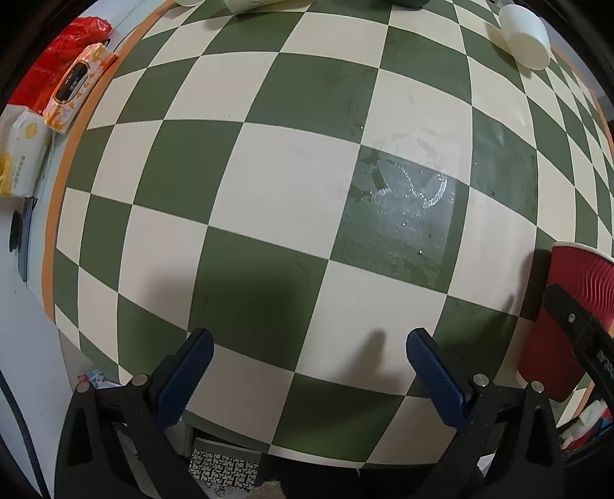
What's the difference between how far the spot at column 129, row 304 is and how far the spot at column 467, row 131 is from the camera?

The spot at column 129, row 304 sits 2.5 cm further back.

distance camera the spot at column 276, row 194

Approximately 14.2 cm.

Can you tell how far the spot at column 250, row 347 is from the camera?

14.6 cm.

